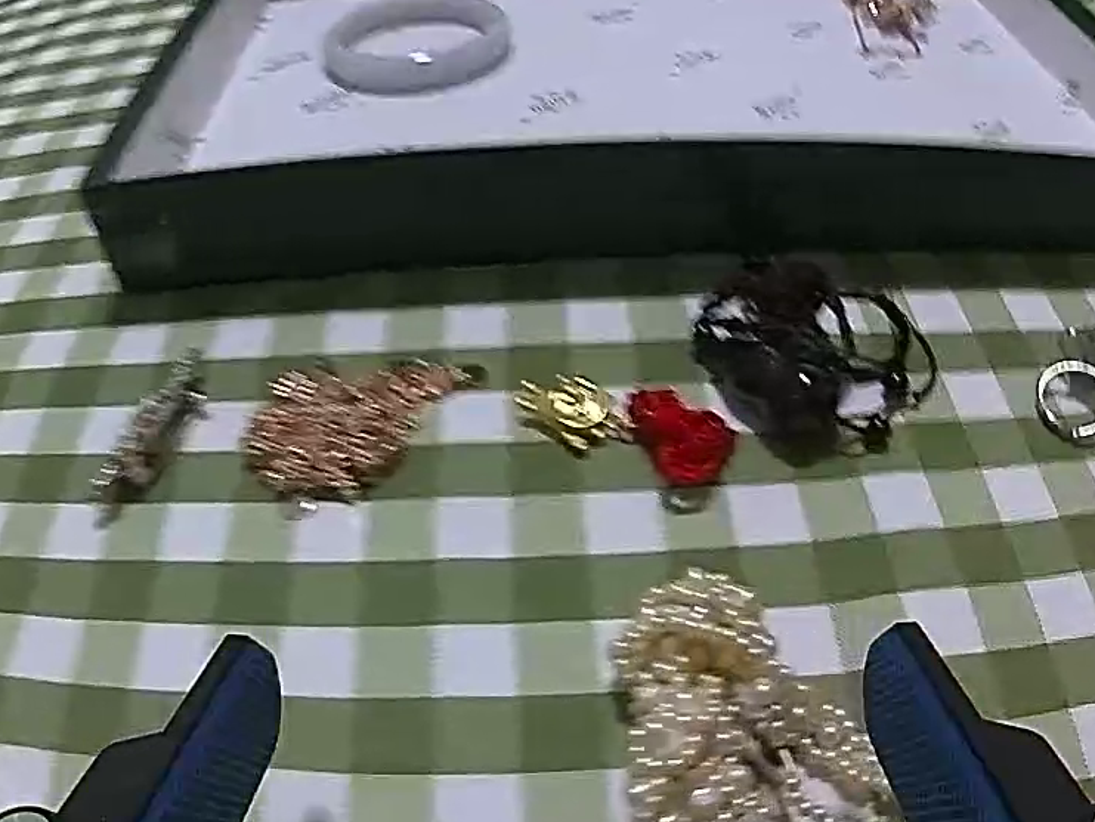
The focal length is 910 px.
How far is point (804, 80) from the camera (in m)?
0.300
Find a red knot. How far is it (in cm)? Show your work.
Position in the image: (681, 435)
Edge pixels: (653, 387), (716, 485)
Size in the image = sqrt((716 - 653)^2 + (485 - 387)^2) = 117 px
Physical size: about 2.4 cm
Depth = focal length * physical size / size in the image = 910 * 2.4 / 117 = 18.7 cm
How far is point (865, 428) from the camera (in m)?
0.187
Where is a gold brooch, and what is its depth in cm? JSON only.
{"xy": [571, 413], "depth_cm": 19.1}
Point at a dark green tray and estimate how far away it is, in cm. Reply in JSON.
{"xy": [652, 206], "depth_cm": 21.8}
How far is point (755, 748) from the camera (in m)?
0.135
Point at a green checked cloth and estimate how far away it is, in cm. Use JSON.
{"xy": [415, 605], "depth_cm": 16.4}
